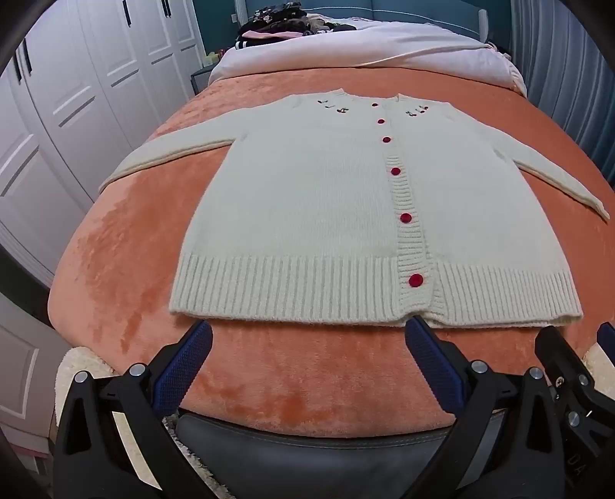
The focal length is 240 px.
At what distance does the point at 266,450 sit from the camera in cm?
14.6

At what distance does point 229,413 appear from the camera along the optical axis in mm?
165

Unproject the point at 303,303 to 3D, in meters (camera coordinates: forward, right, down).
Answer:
(0.204, -0.003, 0.046)

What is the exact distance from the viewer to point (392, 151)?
0.311 metres

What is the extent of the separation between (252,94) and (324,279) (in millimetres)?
678

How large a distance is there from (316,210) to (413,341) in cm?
18.8

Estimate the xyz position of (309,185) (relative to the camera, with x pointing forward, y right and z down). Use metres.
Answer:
(0.285, 0.004, -0.081)

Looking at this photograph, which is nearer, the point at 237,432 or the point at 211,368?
the point at 237,432

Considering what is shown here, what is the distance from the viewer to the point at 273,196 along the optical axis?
0.281 meters

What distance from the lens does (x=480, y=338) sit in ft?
0.587

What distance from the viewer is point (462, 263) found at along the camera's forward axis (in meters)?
0.205

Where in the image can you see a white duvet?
(365,50)

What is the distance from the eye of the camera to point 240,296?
0.210 m

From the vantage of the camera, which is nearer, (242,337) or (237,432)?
(237,432)

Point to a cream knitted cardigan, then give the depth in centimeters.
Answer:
[307,200], 27.1 centimeters

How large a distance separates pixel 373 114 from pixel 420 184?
21.1 centimetres

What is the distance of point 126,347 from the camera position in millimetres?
208

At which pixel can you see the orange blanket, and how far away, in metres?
(127, 268), 0.274 metres

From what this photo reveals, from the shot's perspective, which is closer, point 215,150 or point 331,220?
point 331,220

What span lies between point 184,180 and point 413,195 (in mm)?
372
